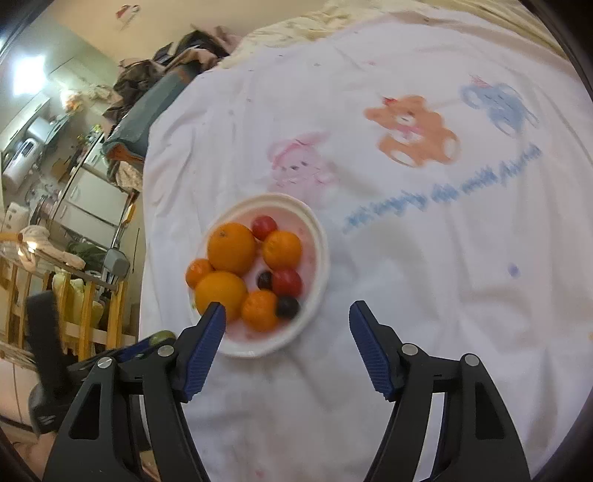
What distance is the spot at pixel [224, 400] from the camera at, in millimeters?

215 mm.

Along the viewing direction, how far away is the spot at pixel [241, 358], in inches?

9.2 in.

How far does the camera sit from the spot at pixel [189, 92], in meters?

0.516 m.

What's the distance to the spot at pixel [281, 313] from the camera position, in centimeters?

21.2 cm.

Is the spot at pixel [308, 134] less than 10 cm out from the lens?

Nope.

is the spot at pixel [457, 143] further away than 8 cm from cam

Yep.

